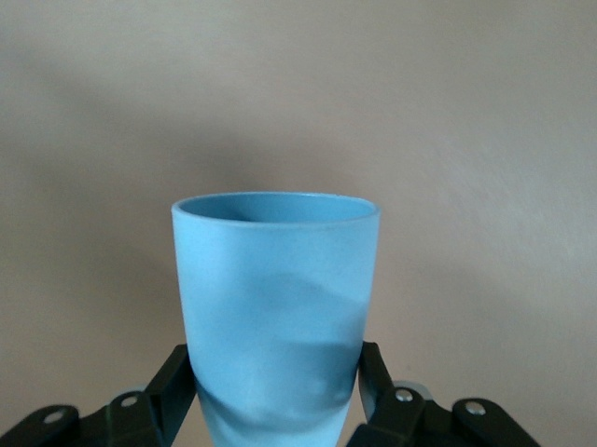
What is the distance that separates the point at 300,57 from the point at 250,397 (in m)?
0.304

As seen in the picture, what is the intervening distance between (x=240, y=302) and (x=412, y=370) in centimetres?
30.9

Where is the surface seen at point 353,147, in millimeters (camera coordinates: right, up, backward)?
(49, 73, -339)

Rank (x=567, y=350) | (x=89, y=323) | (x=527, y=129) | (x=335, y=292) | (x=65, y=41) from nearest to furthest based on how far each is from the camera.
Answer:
1. (x=335, y=292)
2. (x=527, y=129)
3. (x=567, y=350)
4. (x=65, y=41)
5. (x=89, y=323)

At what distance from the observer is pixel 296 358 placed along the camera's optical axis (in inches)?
4.62

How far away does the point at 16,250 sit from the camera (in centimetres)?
44.0

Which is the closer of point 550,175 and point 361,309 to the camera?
point 361,309

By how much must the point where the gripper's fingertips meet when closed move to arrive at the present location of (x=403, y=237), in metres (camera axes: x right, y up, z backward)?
(0.108, 0.047, -0.179)

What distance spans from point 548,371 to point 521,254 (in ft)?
0.378

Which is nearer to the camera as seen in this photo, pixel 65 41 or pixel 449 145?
pixel 449 145

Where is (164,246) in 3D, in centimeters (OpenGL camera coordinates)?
(-15.0, -2.4, -39.6)

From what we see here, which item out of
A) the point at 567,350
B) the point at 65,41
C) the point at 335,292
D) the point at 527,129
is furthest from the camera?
the point at 65,41

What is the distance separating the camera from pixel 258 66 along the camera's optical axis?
344 mm

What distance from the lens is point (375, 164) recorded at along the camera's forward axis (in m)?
0.337

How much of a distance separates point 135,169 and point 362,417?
1.181 feet

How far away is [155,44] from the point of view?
0.361m

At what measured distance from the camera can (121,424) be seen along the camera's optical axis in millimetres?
99

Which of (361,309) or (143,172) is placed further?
(143,172)

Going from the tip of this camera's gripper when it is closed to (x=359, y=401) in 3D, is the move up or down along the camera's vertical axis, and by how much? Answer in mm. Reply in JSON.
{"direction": "down", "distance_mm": 128}

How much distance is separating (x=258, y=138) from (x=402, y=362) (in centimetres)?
26.7

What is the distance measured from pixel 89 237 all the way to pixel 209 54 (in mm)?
248

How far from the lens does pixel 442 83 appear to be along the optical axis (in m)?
0.314

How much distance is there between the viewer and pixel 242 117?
356mm

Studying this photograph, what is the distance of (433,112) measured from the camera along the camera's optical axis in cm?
32.0

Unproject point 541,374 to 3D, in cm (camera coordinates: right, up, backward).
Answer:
(22.7, -14.1, -33.6)

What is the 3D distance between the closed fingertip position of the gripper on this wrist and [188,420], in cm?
33.4

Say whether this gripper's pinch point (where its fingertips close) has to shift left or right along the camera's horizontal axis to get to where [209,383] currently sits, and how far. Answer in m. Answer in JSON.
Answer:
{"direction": "left", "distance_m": 0.021}
